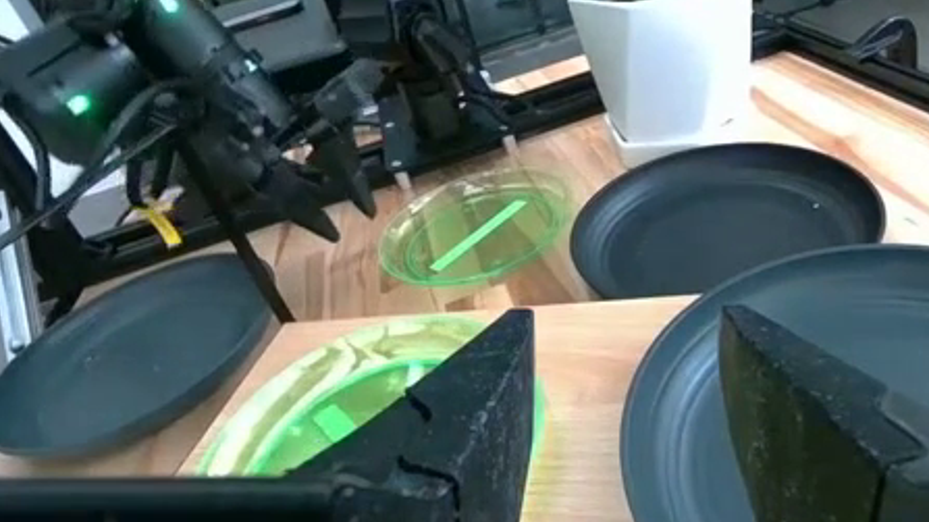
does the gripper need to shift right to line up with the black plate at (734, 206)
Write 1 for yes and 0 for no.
1

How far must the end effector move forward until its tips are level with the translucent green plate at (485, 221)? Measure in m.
about 0.419m

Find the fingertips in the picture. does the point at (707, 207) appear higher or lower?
higher

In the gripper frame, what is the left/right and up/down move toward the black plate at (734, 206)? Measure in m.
right: 0.110m, down: 0.106m

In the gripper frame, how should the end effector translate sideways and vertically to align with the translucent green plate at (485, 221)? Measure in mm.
left: 78mm, down: 140mm

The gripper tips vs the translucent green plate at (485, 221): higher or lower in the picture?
lower

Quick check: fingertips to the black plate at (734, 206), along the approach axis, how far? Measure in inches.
about 14.1in

